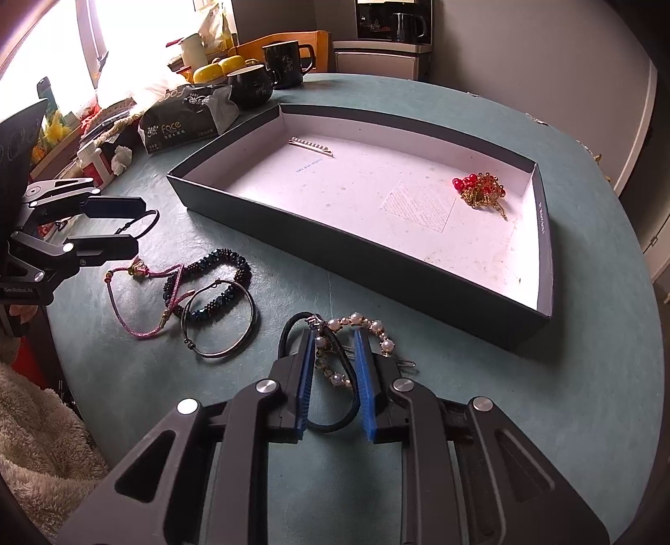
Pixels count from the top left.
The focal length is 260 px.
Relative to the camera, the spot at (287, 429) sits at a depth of 2.5 inches.
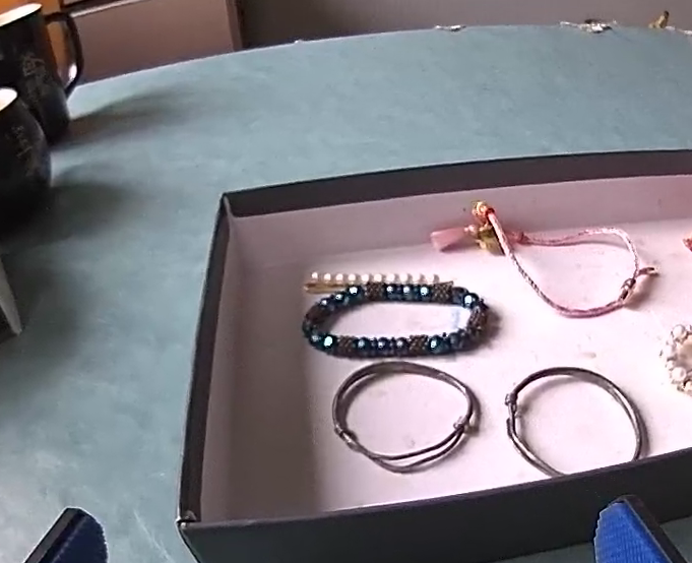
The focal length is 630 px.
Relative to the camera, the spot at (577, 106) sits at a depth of 17.2 inches.
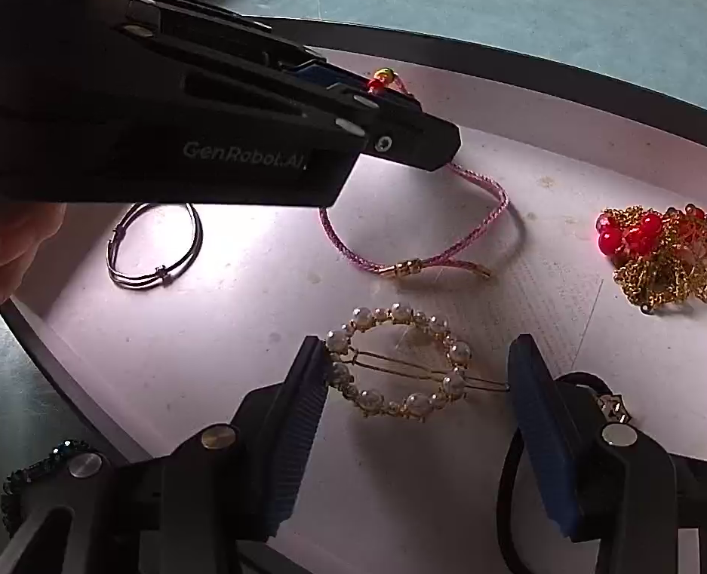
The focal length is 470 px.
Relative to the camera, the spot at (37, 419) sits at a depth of 6.0 inches.
